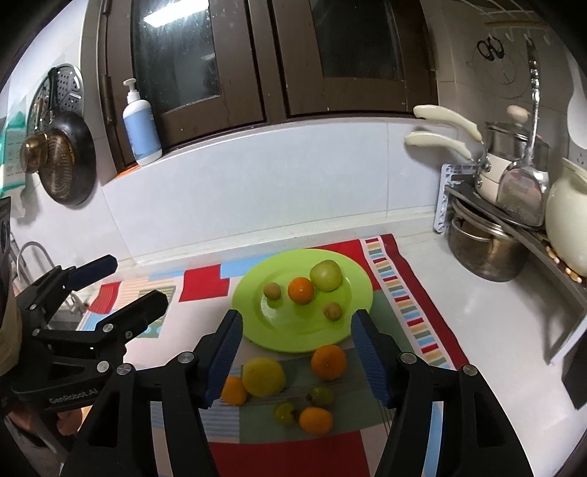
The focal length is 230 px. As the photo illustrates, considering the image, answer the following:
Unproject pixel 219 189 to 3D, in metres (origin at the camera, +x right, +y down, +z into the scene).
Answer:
(-0.142, -0.114, 0.386)

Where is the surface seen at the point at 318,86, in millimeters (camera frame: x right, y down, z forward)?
(42, -320, 350)

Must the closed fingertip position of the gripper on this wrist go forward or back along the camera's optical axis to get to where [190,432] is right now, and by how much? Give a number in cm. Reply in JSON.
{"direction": "back", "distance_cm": 8.8}

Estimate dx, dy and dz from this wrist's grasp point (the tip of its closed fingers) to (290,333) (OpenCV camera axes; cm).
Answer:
(-1.1, 7.6, 16.8)

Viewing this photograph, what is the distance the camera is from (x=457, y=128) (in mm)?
348

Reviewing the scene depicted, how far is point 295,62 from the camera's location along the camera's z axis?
31.7cm

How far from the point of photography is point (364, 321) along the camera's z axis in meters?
0.102

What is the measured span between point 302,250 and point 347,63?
40.2 centimetres

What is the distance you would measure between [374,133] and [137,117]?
440 mm

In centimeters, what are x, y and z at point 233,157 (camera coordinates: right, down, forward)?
(-11.0, -16.4, 35.7)

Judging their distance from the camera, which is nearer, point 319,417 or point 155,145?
point 319,417

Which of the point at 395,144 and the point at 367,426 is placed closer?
the point at 367,426

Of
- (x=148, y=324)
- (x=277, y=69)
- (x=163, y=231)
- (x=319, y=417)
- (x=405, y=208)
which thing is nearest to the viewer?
(x=148, y=324)

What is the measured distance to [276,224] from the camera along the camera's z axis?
439mm

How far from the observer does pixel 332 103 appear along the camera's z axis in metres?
0.372

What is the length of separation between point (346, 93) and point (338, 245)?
12.39 inches

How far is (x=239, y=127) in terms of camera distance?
385 millimetres

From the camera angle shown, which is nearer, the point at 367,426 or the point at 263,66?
the point at 367,426

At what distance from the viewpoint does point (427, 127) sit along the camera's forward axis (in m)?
0.345

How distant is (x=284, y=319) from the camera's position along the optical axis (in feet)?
1.063

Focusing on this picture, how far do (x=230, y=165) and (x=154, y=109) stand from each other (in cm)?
23.8

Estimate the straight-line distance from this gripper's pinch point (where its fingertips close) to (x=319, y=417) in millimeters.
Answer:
139

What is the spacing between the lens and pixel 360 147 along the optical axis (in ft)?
1.207

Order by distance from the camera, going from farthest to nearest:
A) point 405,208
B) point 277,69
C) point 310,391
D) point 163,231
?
point 405,208, point 163,231, point 277,69, point 310,391

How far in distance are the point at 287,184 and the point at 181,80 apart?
0.325 m

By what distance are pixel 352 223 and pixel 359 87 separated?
290mm

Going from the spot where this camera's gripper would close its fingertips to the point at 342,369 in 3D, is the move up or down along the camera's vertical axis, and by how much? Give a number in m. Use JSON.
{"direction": "down", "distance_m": 0.096}
